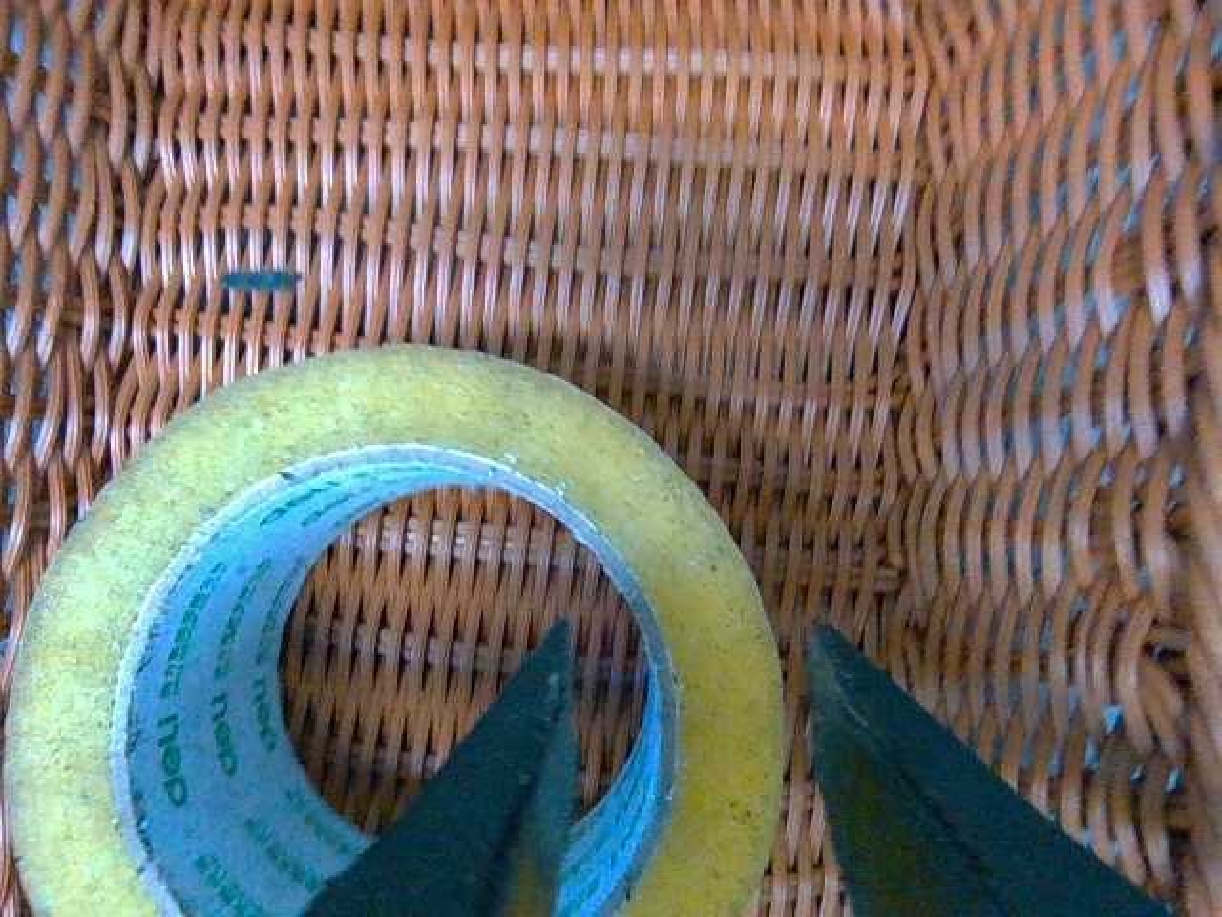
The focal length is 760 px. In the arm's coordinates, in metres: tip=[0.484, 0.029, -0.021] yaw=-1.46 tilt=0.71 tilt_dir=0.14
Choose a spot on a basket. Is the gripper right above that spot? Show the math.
Basket: at (884, 256)
Where the gripper would land: (671, 638)
Offset right in the image ≈ 0.048 m
Offset up in the image ≈ 0.076 m
Image right, in the arm's axes = (cos(yaw), sin(yaw)) = (cos(-1.46), sin(-1.46)) = (0.111, -0.994)
Image up, in the arm's axes = (-sin(yaw), cos(yaw)) = (0.994, 0.111)
Move = offset right × image right + offset up × image up = 0.048 × (0.111, -0.994) + 0.076 × (0.994, 0.111) = (0.081, -0.039) m
Goal = tip + move = (0.484, 0.029) + (0.081, -0.039) = (0.565, -0.010) m
Length of the move = √(0.081² + (-0.039)²) = 0.090 m
Lined up (within 0.02 m)? 0.090 ≥ 0.02, so no
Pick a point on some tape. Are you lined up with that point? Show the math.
Tape: at (163, 797)
Where the gripper would land: (671, 638)
Offset right in the image ≈ -0.071 m
Offset up in the image ≈ -0.024 m
Image right, in the arm's axes = (cos(yaw), sin(yaw)) = (cos(-1.46), sin(-1.46)) = (0.111, -0.994)
Image up, in the arm's axes = (-sin(yaw), cos(yaw)) = (0.994, 0.111)
Move = offset right × image right + offset up × image up = -0.071 × (0.111, -0.994) + (-0.024) × (0.994, 0.111) = (-0.032, 0.068) m
Goal = tip + move = (0.484, 0.029) + (-0.032, 0.068) = (0.452, 0.097) m
Length of the move = √((-0.032)² + 0.068²) = 0.075 m
Lined up (within 0.02 m)? 0.075 ≥ 0.02, so no
